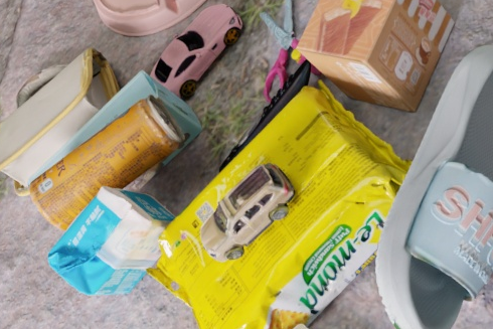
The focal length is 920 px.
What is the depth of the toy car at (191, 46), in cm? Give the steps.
Edge pixels: (231, 7), (166, 87)
Real size across the line of sight ≈ 10.9 cm
Apparent size = √((231 − 166)² + (87 − 7)²) = 103 px
Depth = focal length × real size ÷ apparent size = 920 × 10.9 ÷ 103 = 97.4 cm
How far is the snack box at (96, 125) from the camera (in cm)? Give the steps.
Edge pixels: (31, 183), (148, 73)
Real size across the line of sight ≈ 16.3 cm
Apparent size = √((148 − 31)² + (183 − 73)²) = 161 px
Depth = focal length × real size ÷ apparent size = 920 × 16.3 ÷ 161 = 93.1 cm
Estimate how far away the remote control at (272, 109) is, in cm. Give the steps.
Edge pixels: (313, 68), (221, 164)
Real size across the line of sight ≈ 12.4 cm
Apparent size = √((313 − 221)² + (164 − 68)²) = 133 px
Depth = focal length × real size ÷ apparent size = 920 × 12.4 ÷ 133 = 85.8 cm
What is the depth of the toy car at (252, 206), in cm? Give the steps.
Edge pixels: (206, 251), (286, 176)
Real size across the line of sight ≈ 8.9 cm
Apparent size = √((286 − 206)² + (251 − 176)²) = 110 px
Depth = focal length × real size ÷ apparent size = 920 × 8.9 ÷ 110 = 74.4 cm
